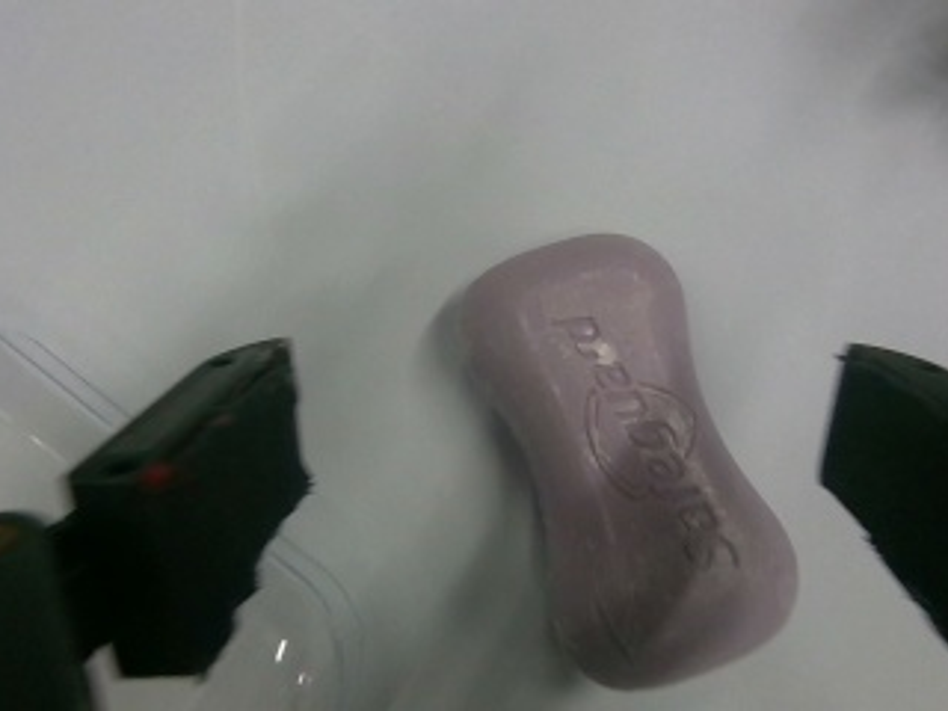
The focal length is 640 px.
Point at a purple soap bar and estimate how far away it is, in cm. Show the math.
Pixel: (671, 558)
Opposite edges: (563, 244), (700, 670)
Size in pixels = √((700 - 563)² + (670 - 244)²) = 447 px
Actual size ≈ 8.9 cm
Depth = focal length · actual size / size in pixels = 640 · 8.9 / 447 = 12.7 cm
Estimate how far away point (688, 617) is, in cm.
11.7
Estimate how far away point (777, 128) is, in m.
0.178
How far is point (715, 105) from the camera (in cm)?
17.9
